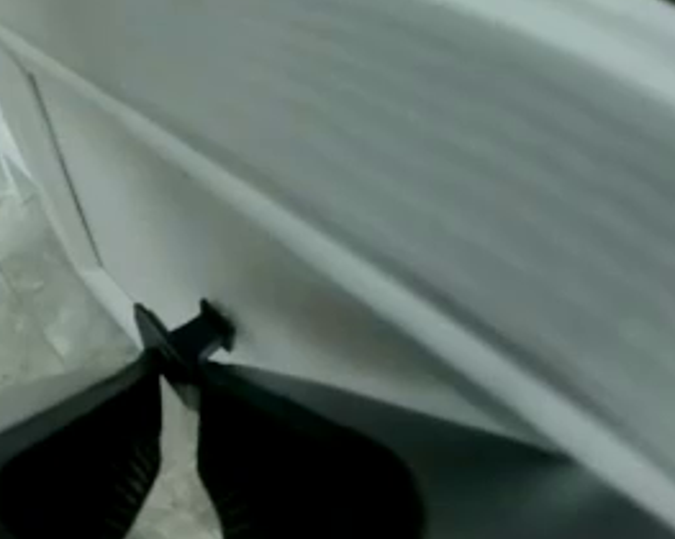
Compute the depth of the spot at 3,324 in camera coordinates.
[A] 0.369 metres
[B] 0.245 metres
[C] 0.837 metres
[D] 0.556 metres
D
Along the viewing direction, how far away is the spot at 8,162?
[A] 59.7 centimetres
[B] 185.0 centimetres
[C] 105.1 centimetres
A
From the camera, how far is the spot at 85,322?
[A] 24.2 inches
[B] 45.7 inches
A
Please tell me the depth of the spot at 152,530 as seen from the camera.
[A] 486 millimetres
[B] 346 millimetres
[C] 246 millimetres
A
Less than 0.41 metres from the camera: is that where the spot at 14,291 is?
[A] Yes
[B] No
B
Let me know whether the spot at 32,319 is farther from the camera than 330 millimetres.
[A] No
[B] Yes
B
